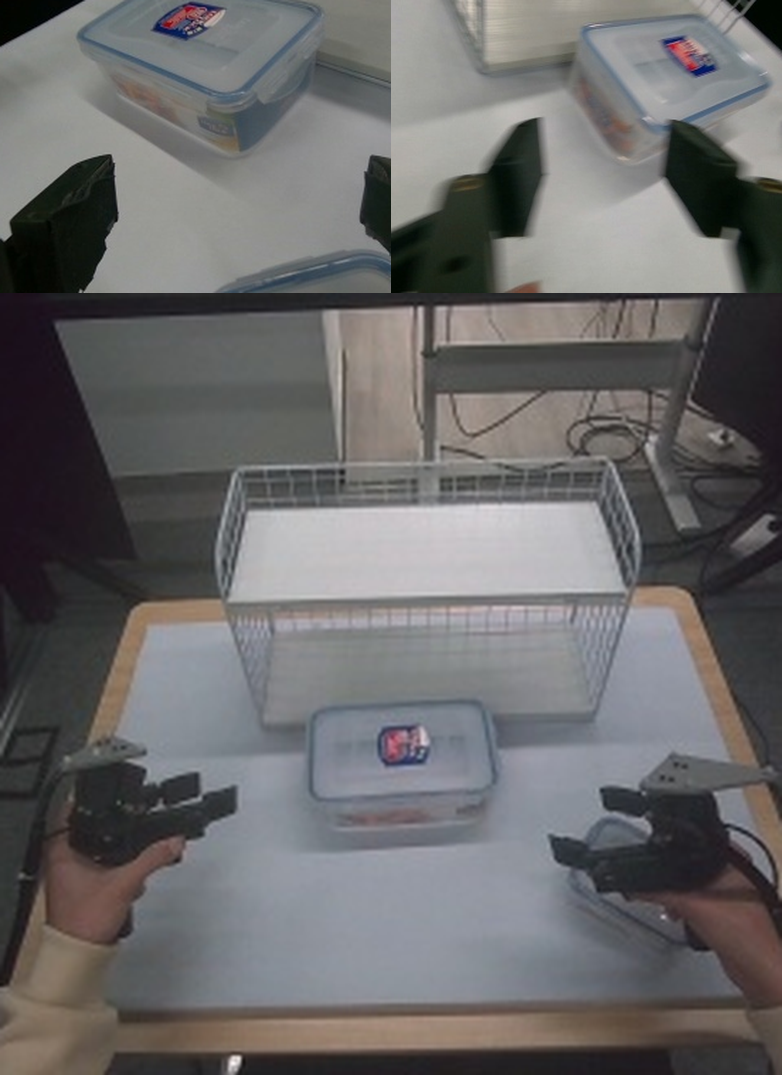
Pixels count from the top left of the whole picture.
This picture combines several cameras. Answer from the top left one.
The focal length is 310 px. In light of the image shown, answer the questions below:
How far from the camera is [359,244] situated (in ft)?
0.592

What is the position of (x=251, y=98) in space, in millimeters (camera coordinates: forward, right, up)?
(201, 37, 31)

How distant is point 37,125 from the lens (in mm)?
328

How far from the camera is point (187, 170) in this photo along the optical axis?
0.247 meters

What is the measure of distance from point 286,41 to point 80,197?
188mm

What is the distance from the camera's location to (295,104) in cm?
26.6

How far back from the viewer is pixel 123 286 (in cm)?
19.9

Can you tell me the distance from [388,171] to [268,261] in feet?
0.411

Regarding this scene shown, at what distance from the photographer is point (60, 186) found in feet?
0.256

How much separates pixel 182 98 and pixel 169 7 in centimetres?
10.6

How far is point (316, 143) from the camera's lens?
9.23 inches

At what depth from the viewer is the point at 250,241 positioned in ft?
0.649

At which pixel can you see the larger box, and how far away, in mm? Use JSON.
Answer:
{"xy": [210, 62], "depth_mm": 218}

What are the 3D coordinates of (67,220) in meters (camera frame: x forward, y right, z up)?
(0.069, -0.028, -0.016)

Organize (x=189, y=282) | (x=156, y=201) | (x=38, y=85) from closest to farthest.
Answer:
(x=189, y=282) < (x=156, y=201) < (x=38, y=85)

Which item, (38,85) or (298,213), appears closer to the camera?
(298,213)

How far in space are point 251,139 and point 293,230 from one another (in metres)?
0.077

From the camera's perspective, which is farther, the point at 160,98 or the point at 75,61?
the point at 75,61
